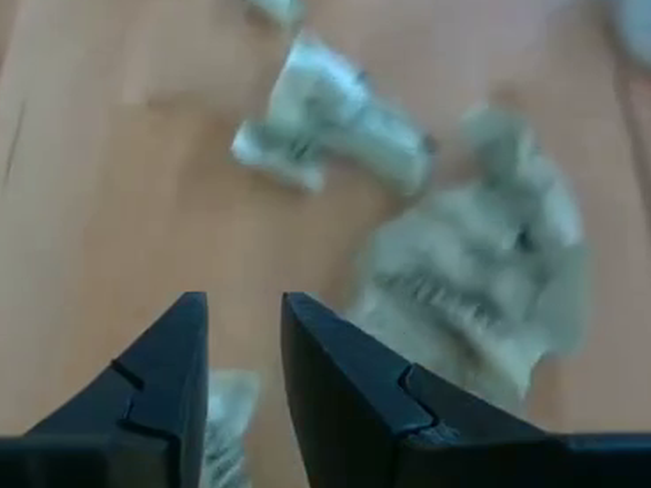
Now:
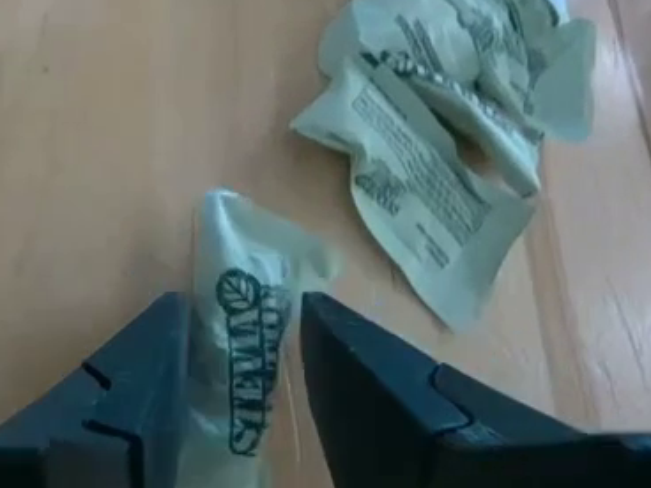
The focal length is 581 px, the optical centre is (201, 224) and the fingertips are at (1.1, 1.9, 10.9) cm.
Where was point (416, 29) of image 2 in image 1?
[428, 255]
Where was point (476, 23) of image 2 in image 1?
[483, 248]
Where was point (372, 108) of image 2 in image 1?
[384, 320]
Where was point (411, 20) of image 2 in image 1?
[424, 248]
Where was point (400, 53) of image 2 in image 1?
[412, 275]
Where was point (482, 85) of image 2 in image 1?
[486, 296]
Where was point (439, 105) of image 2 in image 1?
[441, 318]
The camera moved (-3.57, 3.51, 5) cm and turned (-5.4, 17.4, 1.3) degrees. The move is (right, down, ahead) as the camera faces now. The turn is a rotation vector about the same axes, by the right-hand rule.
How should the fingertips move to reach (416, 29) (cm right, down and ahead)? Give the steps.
In image 1: (428, 255)
Lens distortion: small
Corrected for the turn = (428, 255) rotated by (5.4, -17.4, -1.3) degrees = (241, 197)
Shift in x = 241 - 416 = -175 px
Pixels from centre = 241 - 201 = 40 px
Depth = (focal length * move right - pixels from centre * move ahead) / shift = (581 * (-3.57) - 40 * 5) / (-175) = (-2074.17 - 200) / (-175) = -2274.17 / (-175) = 13.0 cm
Right of the camera = (x - centre x) * depth / focal length = (416 - 201) * 13.0 / 581 = 4.8 cm
Down from the camera = (y - centre y) * depth / focal length = (29 - 224) * 13.0 / 581 = -4.4 cm
From the fingertips = (right, down, depth) - fingertips = (4.8, -4.4, 13.0) - (1.1, 1.9, 10.9) = (3.7, -6.3, 2.1) cm
Would closing now pinch that exact spot? no
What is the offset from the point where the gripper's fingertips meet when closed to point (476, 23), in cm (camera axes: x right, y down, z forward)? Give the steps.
In image 1: (483, 248)
Lens distortion: small
Corrected for the turn = (483, 248) rotated by (5.4, -17.4, -1.3) degrees = (288, 189)
Shift in x = 288 - 476 = -188 px
Pixels from centre = 288 - 201 = 87 px
Depth = (focal length * move right - pixels from centre * move ahead) / shift = (581 * (-3.57) - 87 * 5) / (-188) = (-2074.17 - 435) / (-188) = -2509.17 / (-188) = 13.3 cm
Right of the camera = (x - centre x) * depth / focal length = (476 - 201) * 13.3 / 581 = 6.3 cm
Down from the camera = (y - centre y) * depth / focal length = (23 - 224) * 13.3 / 581 = -4.6 cm
From the fingertips = (right, down, depth) - fingertips = (6.3, -4.6, 13.3) - (1.1, 1.9, 10.9) = (5.2, -6.5, 2.4) cm
Would closing now pinch that exact spot? no
